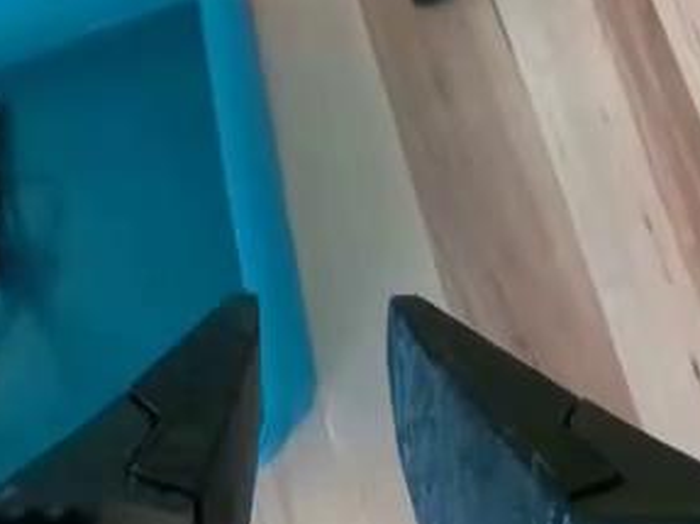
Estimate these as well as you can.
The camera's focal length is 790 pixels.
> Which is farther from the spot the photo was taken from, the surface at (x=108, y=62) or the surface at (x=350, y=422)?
the surface at (x=108, y=62)
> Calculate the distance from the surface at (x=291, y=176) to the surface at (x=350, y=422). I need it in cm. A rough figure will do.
9 centimetres
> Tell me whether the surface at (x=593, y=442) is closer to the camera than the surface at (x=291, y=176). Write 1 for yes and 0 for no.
1
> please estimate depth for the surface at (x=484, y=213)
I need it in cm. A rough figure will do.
26 centimetres
